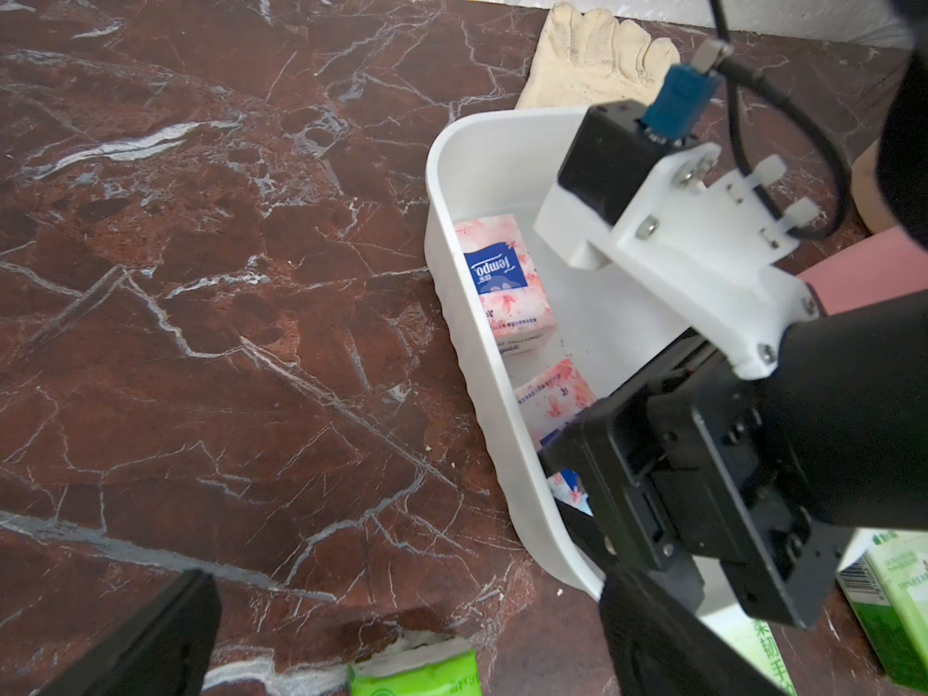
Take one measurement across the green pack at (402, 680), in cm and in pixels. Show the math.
Physical span ≈ 5.0 cm
Edges: (349, 680), (479, 680)
Span in the image = 479 − 349 = 130 px
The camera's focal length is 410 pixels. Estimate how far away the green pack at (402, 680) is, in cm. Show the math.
Distance = focal length × physical span / span in the image = 410 × 5.0 / 130 = 15.8 cm
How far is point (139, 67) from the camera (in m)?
0.286
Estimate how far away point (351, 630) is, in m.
0.181
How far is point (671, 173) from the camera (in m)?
0.127
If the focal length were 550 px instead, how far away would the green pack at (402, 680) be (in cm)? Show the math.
Distance = focal length × physical span / span in the image = 550 × 5.0 / 130 = 21.2 cm
